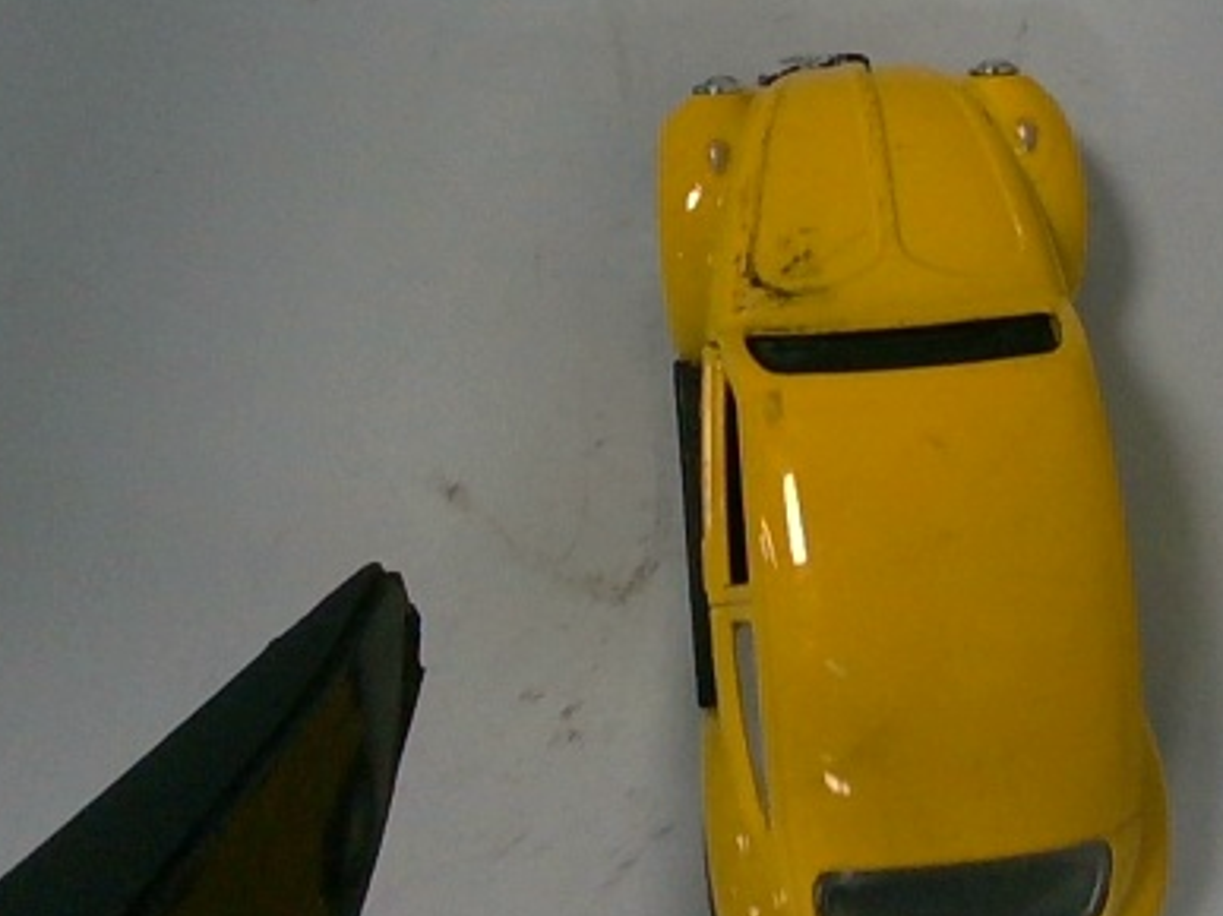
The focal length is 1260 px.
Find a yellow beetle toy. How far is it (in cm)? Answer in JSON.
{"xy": [905, 566], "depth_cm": 11.1}
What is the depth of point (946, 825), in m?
0.108
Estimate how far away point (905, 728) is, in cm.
10.9
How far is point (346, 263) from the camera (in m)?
0.150
